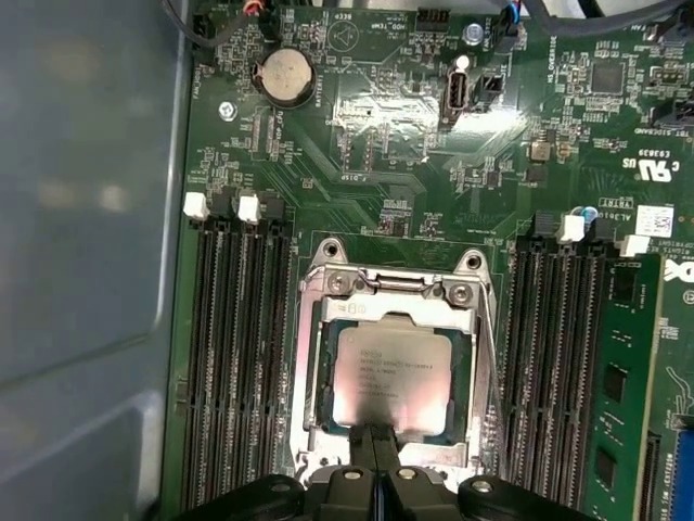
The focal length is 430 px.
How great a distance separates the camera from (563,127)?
0.16 meters

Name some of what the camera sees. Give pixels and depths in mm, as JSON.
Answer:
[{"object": "pale silver square cpu", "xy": [390, 375], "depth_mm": 162}]

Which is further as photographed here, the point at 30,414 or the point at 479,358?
the point at 479,358

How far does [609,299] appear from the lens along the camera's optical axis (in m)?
0.15

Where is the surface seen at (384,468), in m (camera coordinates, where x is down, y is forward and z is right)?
(0.056, 0.119, 0.011)

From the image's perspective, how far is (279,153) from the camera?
6.78 inches

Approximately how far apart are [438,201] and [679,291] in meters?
0.10

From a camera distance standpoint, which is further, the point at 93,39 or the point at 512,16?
the point at 512,16

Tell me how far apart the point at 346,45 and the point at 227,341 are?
127 millimetres

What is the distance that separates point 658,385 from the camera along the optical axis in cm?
16.3

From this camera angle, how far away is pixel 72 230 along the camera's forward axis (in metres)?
0.12

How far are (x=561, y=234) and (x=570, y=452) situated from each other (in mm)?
84

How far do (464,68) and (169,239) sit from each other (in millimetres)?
129

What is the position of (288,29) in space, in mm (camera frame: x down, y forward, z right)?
(-94, 171, -22)

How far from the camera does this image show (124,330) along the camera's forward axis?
147mm

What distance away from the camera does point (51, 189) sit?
109 mm

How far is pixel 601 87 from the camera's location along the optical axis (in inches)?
6.40

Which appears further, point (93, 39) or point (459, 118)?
point (459, 118)
